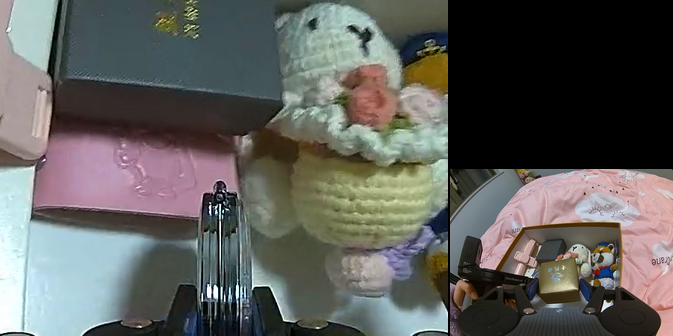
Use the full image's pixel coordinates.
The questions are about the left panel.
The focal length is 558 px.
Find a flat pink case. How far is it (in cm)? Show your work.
Pixel: (128, 178)
Edges: (133, 214), (138, 133)
Size in pixels = √((138 - 133)² + (214 - 133)²) = 81 px
Actual size ≈ 2.9 cm
Depth = focal length × actual size / size in pixels = 558 × 2.9 / 81 = 20.0 cm
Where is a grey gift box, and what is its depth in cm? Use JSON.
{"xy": [163, 13], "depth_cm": 17.8}
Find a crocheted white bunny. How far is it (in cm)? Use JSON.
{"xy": [338, 147], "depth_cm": 17.8}
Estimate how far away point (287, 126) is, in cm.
19.6
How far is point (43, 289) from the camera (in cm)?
18.1
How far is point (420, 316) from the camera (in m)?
0.258
